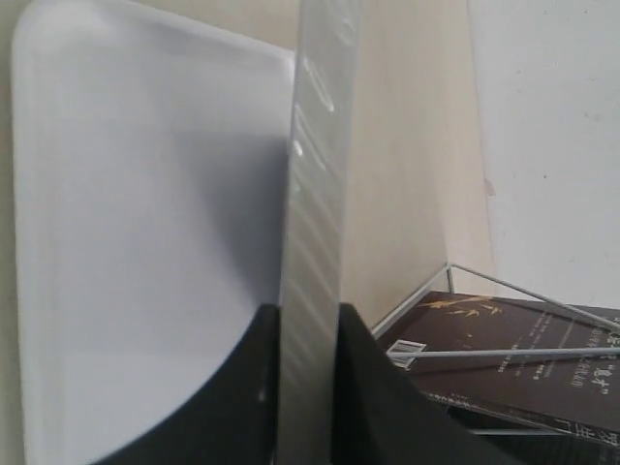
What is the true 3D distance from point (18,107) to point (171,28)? 87 mm.
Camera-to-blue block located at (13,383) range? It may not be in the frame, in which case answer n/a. n/a
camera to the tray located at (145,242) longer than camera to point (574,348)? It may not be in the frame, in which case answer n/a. Nope.
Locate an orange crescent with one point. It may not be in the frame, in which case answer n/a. n/a
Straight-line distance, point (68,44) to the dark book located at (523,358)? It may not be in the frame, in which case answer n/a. 326 mm.
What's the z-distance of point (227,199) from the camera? 274 mm.
